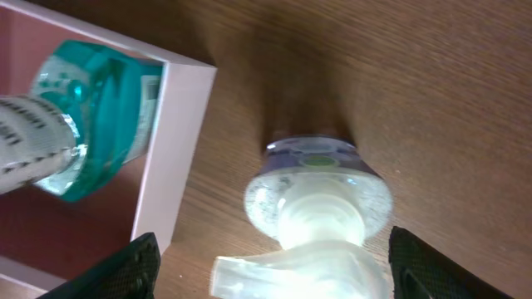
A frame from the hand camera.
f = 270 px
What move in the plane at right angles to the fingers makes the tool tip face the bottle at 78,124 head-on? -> 78mm left, 34mm up
